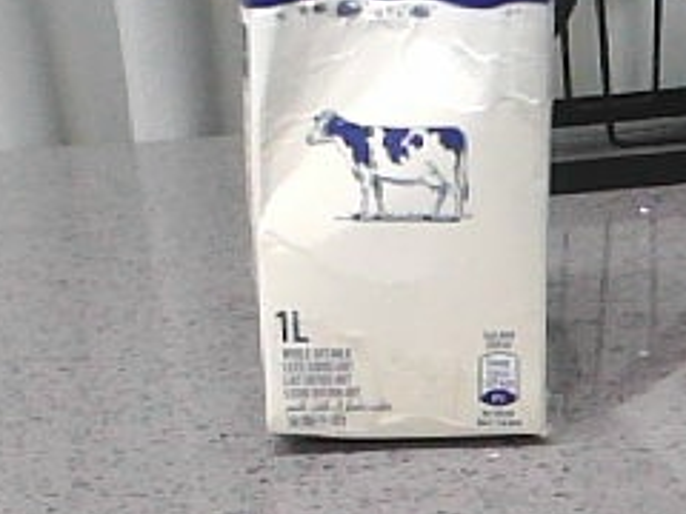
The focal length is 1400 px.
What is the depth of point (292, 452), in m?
0.372
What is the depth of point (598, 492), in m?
0.337
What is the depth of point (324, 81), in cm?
32.9
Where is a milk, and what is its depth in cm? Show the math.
Pixel: (398, 21)
Edges: (247, 129), (547, 129)
Apparent span = 547 - 247 = 300 px
Real span ~ 7.1 cm
Depth = focal length * real span / apparent span = 1400 * 7.1 / 300 = 33.1 cm
